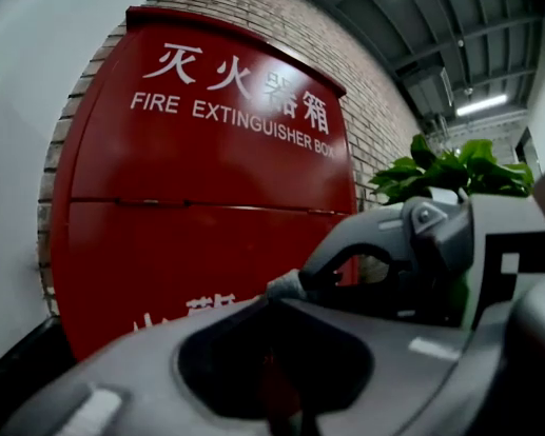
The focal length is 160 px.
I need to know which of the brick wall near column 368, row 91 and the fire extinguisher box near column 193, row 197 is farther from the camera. brick wall
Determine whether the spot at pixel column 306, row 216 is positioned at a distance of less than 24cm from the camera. Yes
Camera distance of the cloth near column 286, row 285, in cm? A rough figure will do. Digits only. 12
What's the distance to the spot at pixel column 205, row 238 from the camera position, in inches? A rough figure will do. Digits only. 4
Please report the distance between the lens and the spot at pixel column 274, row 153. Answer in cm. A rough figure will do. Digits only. 15
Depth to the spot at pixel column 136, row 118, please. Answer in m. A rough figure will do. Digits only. 0.09
